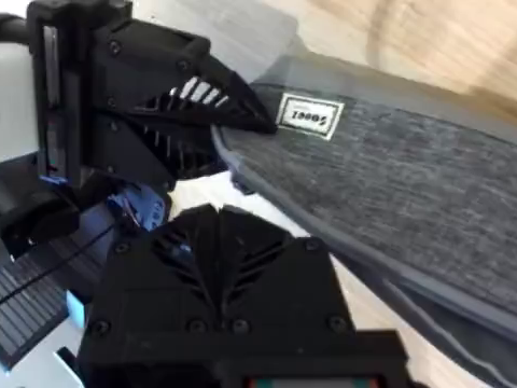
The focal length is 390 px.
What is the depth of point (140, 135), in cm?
22.2
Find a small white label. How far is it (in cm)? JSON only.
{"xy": [309, 114], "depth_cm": 21.6}
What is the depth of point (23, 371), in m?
2.055
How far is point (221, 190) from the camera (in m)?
0.365
